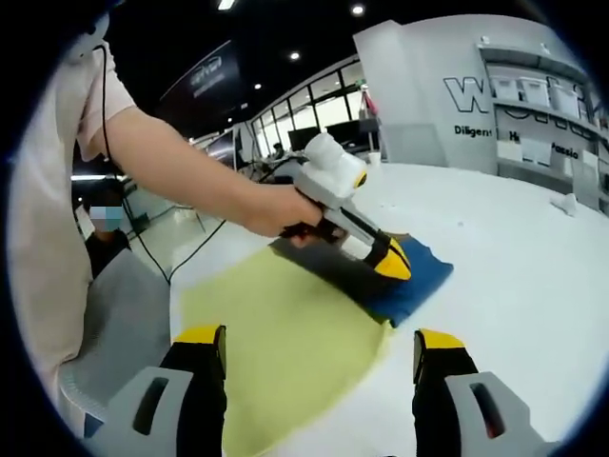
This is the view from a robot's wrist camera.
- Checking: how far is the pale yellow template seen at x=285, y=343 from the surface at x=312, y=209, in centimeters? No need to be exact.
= 17
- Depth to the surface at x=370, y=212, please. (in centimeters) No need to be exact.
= 52
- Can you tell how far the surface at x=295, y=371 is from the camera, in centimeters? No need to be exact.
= 19
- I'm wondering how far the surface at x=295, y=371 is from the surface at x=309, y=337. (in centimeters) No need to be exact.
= 5
